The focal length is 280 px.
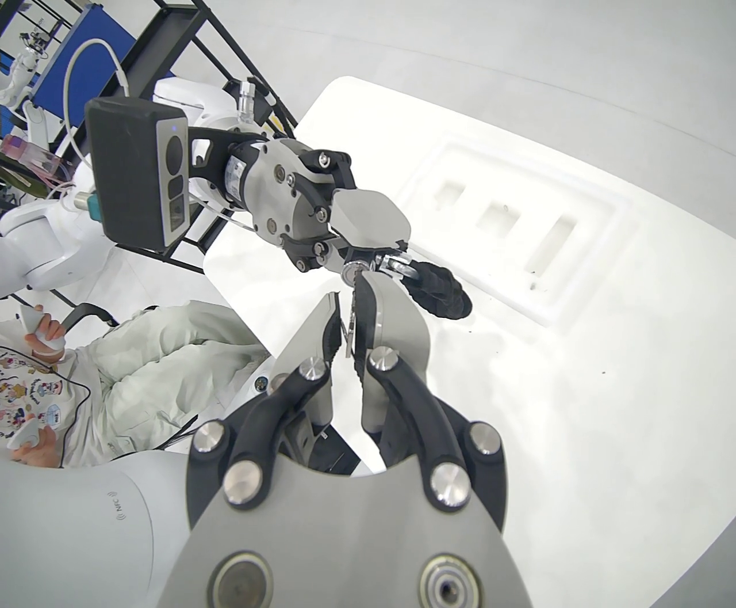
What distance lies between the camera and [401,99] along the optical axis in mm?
546

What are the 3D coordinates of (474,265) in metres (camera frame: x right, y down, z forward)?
(0.178, -0.038, 0.421)

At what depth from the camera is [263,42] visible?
5.071 ft

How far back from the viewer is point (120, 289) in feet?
5.505

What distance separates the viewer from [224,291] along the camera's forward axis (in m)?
0.633

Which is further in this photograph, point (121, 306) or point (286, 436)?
point (121, 306)

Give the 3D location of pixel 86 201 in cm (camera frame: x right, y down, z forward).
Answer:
(-13.8, -4.5, 13.1)

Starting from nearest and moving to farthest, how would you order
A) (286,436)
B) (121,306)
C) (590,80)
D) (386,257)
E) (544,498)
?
(286,436) → (386,257) → (544,498) → (590,80) → (121,306)

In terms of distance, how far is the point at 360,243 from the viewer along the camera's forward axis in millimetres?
150

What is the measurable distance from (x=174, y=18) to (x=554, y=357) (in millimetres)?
1328

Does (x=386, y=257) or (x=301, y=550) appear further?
(x=386, y=257)

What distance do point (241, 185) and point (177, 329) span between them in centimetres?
77.5

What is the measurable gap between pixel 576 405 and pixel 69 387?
1.141 m

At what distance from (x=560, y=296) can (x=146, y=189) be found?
457 millimetres

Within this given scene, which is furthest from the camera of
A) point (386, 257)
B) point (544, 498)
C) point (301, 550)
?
point (544, 498)

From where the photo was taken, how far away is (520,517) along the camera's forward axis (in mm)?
356

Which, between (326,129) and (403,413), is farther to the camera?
(326,129)

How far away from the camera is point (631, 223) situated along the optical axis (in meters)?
0.373

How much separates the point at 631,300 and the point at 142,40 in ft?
4.748

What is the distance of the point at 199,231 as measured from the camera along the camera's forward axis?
1.474m

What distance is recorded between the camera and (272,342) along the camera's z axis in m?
0.561

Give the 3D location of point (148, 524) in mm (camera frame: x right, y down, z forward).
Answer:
(-264, 294, 316)

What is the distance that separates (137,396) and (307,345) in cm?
91.1
